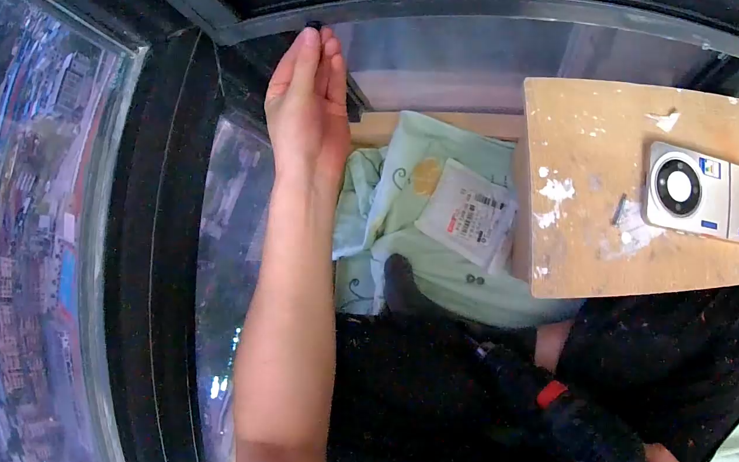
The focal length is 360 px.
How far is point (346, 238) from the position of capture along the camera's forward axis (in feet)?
1.79

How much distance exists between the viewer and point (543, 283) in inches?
10.67

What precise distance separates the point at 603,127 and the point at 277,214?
0.29m

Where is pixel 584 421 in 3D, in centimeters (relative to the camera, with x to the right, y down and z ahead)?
(29.7, 28.5, 39.9)

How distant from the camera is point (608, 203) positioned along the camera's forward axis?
25.7cm

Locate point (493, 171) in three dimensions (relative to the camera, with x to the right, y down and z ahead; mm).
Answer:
(191, -91, 530)

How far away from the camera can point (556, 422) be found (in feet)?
1.37

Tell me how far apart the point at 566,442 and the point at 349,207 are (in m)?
0.51

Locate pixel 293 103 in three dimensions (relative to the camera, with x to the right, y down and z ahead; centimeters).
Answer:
(-6.5, -10.4, 28.0)

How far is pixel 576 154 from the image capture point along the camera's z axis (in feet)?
0.88

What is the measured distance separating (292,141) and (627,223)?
29.2cm

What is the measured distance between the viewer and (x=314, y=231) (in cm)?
29.7

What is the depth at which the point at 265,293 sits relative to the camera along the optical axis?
0.29m

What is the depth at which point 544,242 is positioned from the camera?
27.3 cm

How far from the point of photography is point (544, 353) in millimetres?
411

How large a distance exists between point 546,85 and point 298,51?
0.22 m

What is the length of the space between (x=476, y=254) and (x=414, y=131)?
0.20 metres
